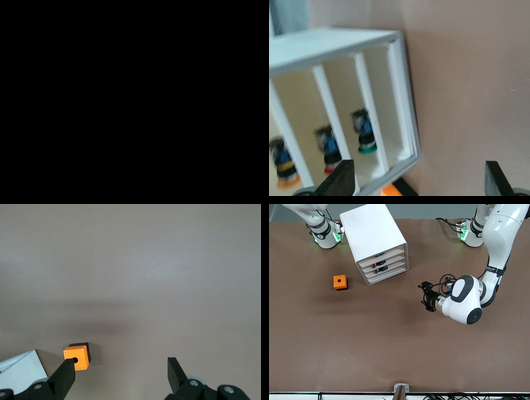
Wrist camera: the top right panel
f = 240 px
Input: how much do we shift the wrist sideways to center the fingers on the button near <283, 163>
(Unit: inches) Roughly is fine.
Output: Left by 9 in.
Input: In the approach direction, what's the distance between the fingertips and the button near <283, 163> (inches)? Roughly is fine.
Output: 7 in.
